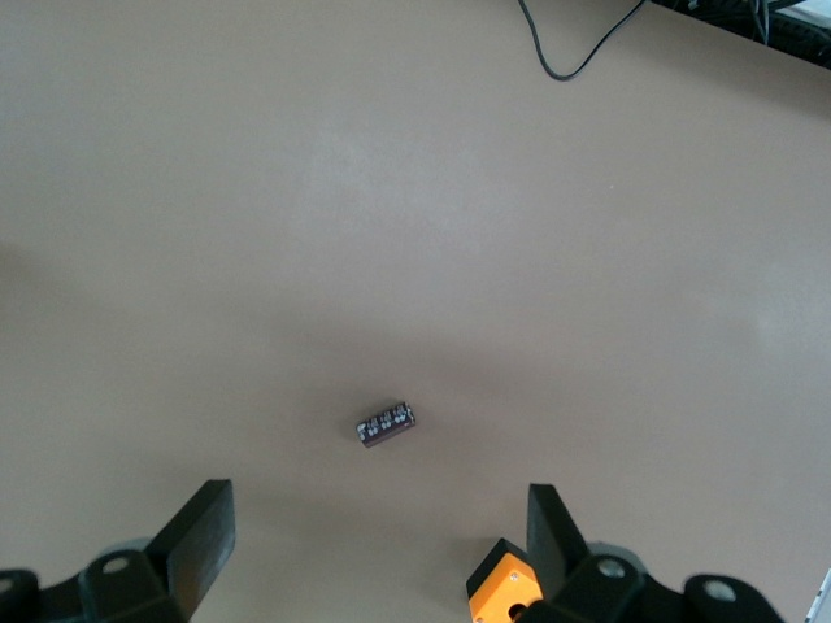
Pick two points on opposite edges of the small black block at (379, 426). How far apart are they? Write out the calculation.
Real span ~ 6.6 cm
Opposite edges: (358, 438), (411, 411)
Apparent span = sqrt((411 - 358)**2 + (438 - 411)**2) = 59 px
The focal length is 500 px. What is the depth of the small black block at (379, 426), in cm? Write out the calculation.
Distance = focal length * real span / apparent span = 500 * 6.6 / 59 = 55.9 cm
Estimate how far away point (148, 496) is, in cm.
58.3
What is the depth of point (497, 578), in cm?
56.9
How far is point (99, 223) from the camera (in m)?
0.543
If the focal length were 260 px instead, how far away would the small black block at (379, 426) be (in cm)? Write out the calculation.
Distance = focal length * real span / apparent span = 260 * 6.6 / 59 = 29.1 cm
